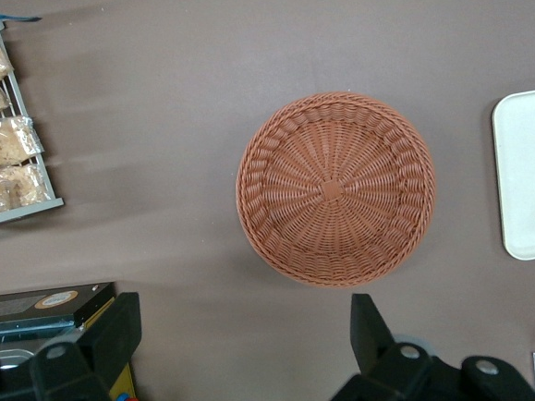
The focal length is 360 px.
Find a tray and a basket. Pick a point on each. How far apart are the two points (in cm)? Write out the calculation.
Tray: at (533, 174), depth ~ 56.2 cm
Basket: at (335, 188), depth ~ 56.9 cm
Gap in the image plane ~ 31.3 cm
Depth gap = 56.9 - 56.2 = 0.7 cm
Distance = sqrt(gap in the image plane**2 + depth gap**2) = sqrt(31.3**2 + 0.7**2) = 31.3 cm
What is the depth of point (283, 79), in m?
0.56
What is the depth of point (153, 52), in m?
0.57
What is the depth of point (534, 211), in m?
0.57
